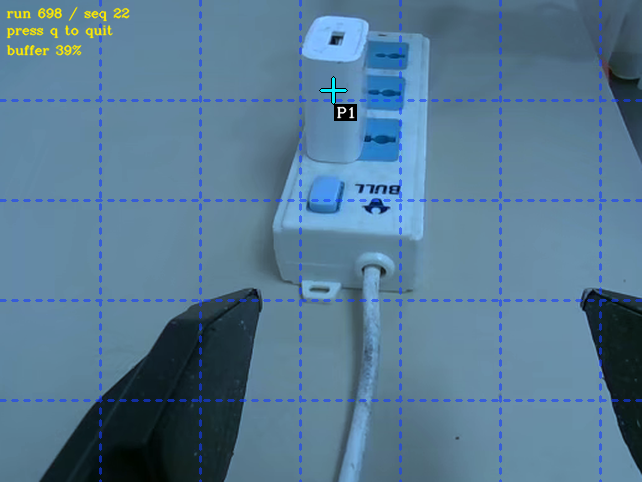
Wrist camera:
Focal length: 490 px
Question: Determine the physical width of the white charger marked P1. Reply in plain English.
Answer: For the white charger marked P1, the width is 2.3 cm.

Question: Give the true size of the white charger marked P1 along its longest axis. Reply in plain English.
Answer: The estimate for the length of the white charger marked P1 is 5.5 cm.

